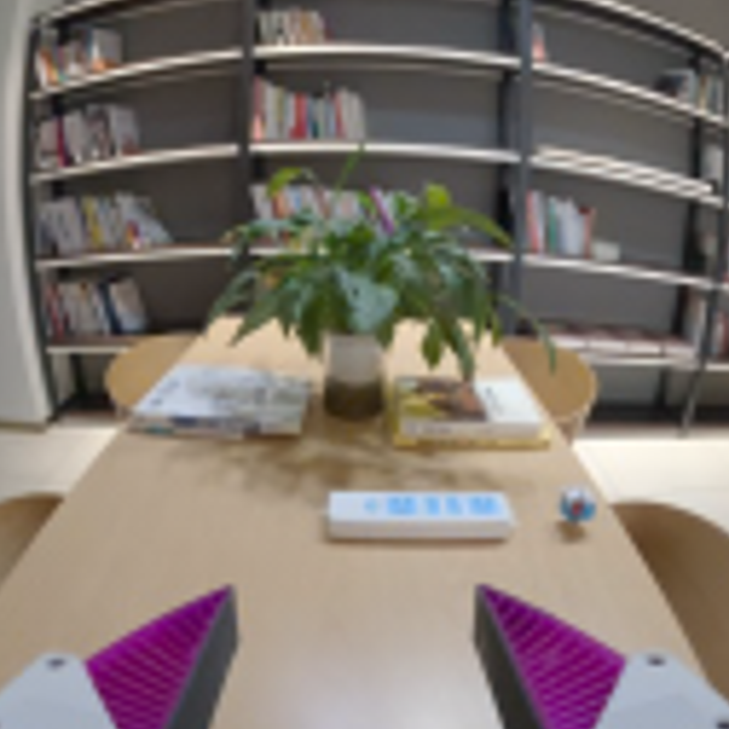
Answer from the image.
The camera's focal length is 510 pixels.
Pixel (112, 627) is how far from the camera? Answer in a sentence.
It's roughly 0.36 meters from the lens.

Under 0.3 meters from the camera, pixel (477, 575)? (Y/N)
N

Is pixel (164, 714) further back in the scene than pixel (471, 199)? (Y/N)
N

Need depth of pixel (685, 107) from the camera. Tell me briefly.
1.64 meters from the camera.

Can you tell how far pixel (118, 269) is from the camera? Tell me briefly.
Close to 2.25 meters.

